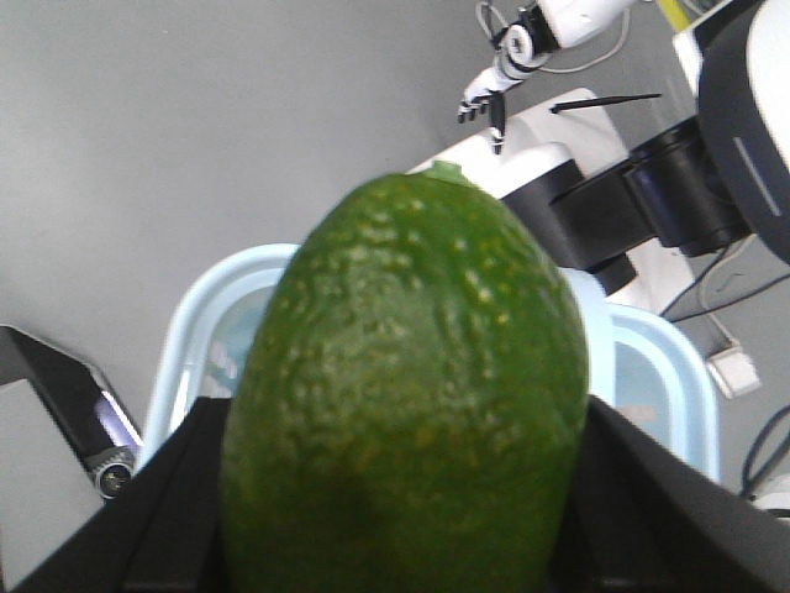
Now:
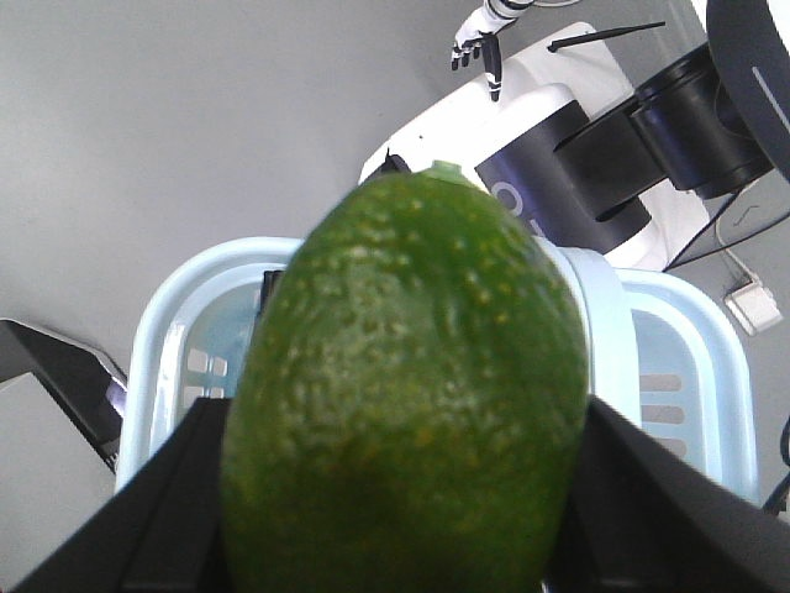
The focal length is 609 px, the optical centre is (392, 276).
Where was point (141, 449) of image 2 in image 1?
[165, 431]
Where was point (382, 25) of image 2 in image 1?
[393, 75]
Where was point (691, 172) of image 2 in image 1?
[677, 231]
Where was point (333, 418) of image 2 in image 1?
moved
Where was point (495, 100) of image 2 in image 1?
[497, 153]
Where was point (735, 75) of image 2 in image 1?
[720, 144]
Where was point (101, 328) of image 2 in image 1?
[96, 342]
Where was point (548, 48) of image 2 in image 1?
[551, 110]
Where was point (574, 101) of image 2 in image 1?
[572, 160]
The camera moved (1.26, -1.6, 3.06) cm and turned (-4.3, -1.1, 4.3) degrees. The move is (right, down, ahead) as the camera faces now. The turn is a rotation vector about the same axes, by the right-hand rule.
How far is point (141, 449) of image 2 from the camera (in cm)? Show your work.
Match in image 1: (165, 431)
Lens distortion: small
With the camera's turn undone = (165, 431) rotated by (4.3, 1.1, -4.3) degrees = (192, 398)
Parallax in x = 192 - 141 = 51 px
Pixels from centre = 192 - 392 = -200 px
Depth = (focal length * move right - pixels from centre * move ahead) / parallax = (609 * 1.26 - (-200) * 3.06) / 51 = (767.34 - (-612)) / 51 = 1379.34 / 51 = 27.0 cm
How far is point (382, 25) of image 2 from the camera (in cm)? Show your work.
Match in image 1: (393, 75)
Lens distortion: small
With the camera's turn undone = (393, 75) rotated by (4.3, 1.1, -4.3) degrees = (388, 23)
Parallax in x = 388 - 382 = 6 px, too small to triangulate
Depth: about 129.7 cm
